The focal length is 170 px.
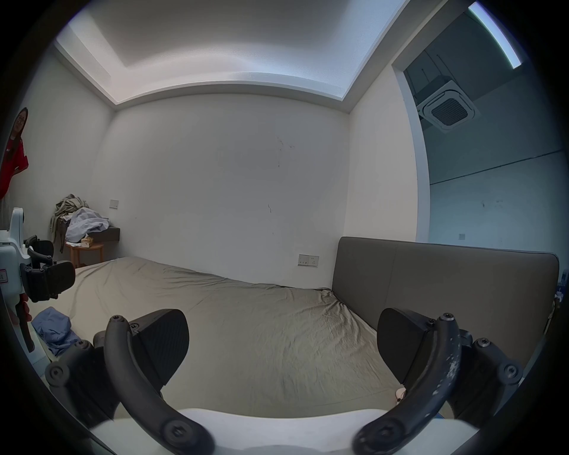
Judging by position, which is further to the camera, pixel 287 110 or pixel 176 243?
pixel 287 110

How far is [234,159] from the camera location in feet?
4.491

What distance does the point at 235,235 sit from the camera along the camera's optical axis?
135.9 centimetres

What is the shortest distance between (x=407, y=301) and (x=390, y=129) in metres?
1.024

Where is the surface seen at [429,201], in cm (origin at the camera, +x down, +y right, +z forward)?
(-13.8, 74.8, 65.0)

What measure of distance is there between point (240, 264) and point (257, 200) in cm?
55.3

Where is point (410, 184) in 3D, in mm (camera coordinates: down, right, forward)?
(-224, 651, 693)

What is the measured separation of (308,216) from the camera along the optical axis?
1.420 meters

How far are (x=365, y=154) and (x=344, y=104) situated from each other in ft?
2.360

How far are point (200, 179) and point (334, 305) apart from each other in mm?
1497

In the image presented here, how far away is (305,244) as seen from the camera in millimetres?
1413

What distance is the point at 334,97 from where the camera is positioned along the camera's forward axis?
132.9cm

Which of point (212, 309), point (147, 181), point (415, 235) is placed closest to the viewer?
point (415, 235)

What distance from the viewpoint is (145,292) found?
0.707 metres

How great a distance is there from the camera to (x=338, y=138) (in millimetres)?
1464

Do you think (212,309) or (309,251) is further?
(309,251)

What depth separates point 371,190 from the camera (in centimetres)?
107.3

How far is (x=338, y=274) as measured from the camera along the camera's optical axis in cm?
129.1

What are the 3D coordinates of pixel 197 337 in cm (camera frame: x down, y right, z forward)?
(43.8, -34.9, 52.1)

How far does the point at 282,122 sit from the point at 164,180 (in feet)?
4.156

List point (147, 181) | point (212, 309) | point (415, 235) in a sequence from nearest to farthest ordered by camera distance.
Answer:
point (415, 235) < point (212, 309) < point (147, 181)

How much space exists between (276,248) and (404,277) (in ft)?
3.246
